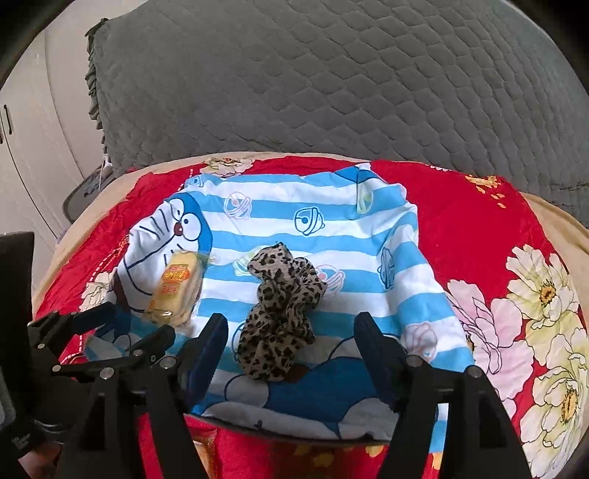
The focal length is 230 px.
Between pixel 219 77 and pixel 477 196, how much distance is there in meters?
0.534

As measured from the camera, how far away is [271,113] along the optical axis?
1.298 ft

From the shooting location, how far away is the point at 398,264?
0.166 metres

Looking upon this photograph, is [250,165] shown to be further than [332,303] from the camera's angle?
Yes

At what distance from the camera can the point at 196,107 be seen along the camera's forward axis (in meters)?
0.398

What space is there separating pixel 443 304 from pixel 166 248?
30.1cm

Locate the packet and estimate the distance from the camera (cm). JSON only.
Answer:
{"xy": [177, 287], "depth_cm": 19.4}

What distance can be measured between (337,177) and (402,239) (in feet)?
0.356

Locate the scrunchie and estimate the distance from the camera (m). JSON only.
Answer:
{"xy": [282, 313], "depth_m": 0.171}

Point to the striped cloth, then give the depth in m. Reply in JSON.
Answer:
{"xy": [331, 228], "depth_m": 0.251}

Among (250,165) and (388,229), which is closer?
(388,229)

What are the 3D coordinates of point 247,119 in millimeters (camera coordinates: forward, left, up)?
(410, 97, 294)

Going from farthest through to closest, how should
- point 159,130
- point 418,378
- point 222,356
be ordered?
point 159,130
point 222,356
point 418,378

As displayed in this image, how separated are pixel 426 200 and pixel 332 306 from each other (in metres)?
0.206

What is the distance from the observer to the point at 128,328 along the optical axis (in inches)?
7.64

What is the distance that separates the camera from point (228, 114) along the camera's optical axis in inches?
16.05

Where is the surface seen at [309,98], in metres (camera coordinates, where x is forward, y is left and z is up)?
(0.364, -0.032, 0.310)

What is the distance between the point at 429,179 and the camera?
0.295m

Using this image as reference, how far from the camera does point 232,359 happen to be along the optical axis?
17.4 centimetres

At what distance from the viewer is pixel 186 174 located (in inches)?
14.54
